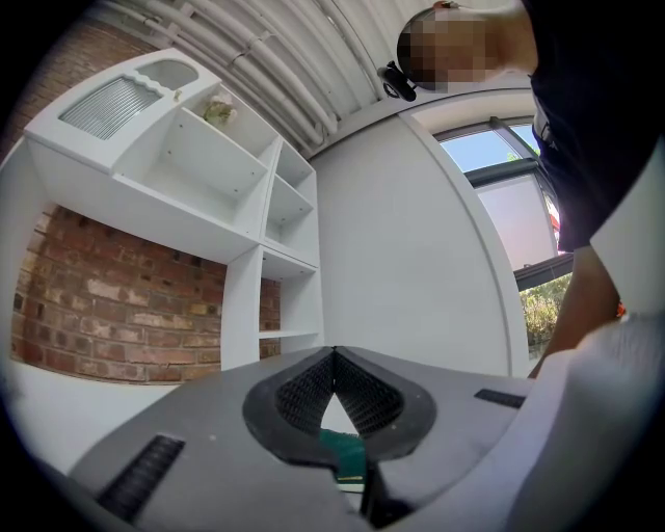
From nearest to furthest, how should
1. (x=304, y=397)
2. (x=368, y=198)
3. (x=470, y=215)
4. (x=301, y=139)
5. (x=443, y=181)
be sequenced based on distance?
(x=304, y=397) → (x=470, y=215) → (x=443, y=181) → (x=368, y=198) → (x=301, y=139)

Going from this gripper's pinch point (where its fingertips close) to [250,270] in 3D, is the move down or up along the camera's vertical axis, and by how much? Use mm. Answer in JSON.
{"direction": "up", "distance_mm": 36}

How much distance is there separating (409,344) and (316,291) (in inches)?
21.47

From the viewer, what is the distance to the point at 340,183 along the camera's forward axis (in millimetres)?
1278

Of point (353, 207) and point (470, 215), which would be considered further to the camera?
point (353, 207)

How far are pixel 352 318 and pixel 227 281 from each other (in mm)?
682

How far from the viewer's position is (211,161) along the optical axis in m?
0.445

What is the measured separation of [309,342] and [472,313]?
75.9cm

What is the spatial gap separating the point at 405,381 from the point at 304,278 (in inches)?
25.33

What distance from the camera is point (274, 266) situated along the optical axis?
1.874 feet

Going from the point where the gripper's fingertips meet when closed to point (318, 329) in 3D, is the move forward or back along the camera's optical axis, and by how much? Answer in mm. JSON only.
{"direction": "forward", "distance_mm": 469}

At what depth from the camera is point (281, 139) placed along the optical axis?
0.657 m

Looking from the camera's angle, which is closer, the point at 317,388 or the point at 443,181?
the point at 317,388

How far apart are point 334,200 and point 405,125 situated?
1.019 m

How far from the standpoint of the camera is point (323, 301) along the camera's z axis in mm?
1030

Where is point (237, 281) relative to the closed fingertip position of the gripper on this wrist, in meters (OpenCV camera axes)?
(-0.325, 0.000, 0.358)

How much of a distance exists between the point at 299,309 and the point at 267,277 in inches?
8.21

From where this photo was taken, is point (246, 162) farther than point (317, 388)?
Yes

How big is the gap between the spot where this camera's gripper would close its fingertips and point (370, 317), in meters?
0.796

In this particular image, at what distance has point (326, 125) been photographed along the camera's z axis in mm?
1118

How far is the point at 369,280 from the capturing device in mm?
908

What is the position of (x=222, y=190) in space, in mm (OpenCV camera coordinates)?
(-503, -337, 586)

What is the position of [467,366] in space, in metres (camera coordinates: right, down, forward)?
(0.622, 0.475, 0.525)

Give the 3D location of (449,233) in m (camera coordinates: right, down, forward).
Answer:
(0.632, -0.174, 0.739)

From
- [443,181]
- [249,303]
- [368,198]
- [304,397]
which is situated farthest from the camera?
[368,198]

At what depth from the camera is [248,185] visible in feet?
1.942

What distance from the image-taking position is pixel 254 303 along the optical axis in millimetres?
383
